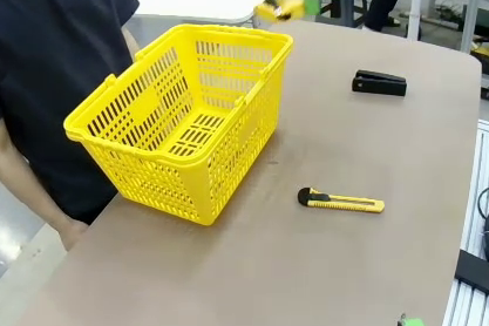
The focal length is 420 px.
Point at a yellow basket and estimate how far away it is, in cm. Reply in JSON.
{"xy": [176, 129], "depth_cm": 84.3}
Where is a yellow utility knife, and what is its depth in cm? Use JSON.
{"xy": [308, 197], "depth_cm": 70.1}
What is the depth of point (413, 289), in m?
0.584
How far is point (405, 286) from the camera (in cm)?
58.8
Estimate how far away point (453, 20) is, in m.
2.795
